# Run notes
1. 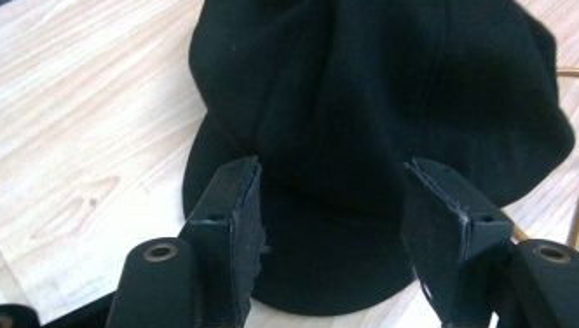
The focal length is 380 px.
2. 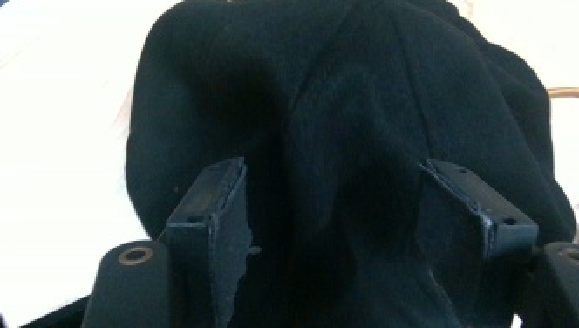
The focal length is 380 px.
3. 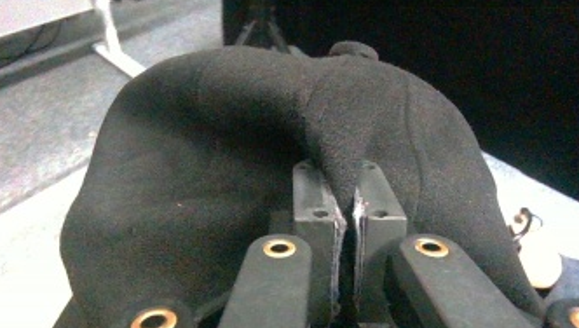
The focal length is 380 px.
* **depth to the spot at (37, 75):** 170.0 cm
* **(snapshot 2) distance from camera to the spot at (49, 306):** 22.6 cm
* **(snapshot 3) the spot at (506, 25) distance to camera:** 120.5 cm
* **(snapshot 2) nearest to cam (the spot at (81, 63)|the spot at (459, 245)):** the spot at (459, 245)
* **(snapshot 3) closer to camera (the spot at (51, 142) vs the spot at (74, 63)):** the spot at (51, 142)
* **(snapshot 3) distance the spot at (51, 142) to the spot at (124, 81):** 44.3 cm
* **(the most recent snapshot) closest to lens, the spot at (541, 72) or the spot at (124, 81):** the spot at (541, 72)
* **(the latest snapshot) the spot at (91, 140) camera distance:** 146.6 cm
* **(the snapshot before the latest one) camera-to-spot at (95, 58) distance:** 27.3 cm
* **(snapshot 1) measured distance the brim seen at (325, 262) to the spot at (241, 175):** 13.3 cm
